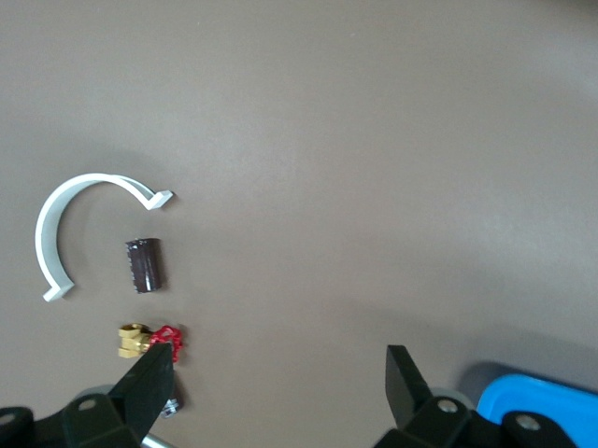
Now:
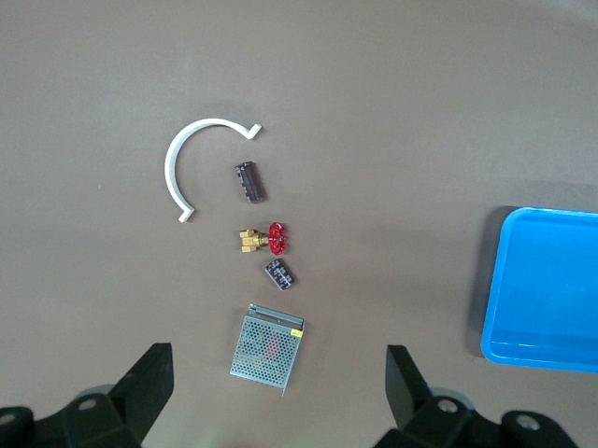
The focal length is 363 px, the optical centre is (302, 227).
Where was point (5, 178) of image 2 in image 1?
out of view
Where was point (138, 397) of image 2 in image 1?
on the gripper
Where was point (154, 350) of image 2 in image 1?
on the gripper
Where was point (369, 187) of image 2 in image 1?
[305, 299]
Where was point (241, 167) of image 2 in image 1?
[134, 245]
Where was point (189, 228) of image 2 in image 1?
[62, 308]
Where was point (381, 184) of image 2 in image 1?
[322, 299]
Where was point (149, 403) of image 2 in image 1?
on the gripper
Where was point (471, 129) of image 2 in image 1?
[458, 246]
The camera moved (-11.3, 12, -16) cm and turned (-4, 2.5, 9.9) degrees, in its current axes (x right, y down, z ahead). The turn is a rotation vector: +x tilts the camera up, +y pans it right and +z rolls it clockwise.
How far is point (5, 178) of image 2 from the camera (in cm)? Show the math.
In image 1: out of view, so can't triangulate
Estimated depth ≈ 60.3 cm
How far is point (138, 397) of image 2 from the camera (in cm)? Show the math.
In image 1: it moves with the camera, so can't triangulate
Estimated depth ≈ 12.0 cm
